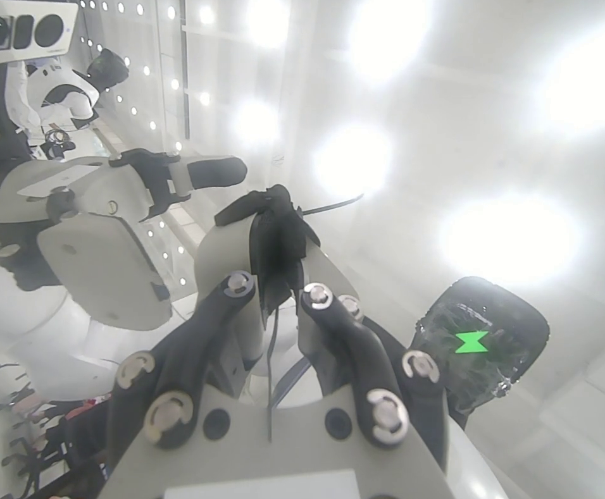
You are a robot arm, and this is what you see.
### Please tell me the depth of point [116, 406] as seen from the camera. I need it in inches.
2.7 in

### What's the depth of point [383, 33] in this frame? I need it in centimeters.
292.0 cm

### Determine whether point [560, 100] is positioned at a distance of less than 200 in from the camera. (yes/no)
yes

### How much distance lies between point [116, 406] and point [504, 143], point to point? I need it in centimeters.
354.0 cm

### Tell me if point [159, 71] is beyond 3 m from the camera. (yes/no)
yes

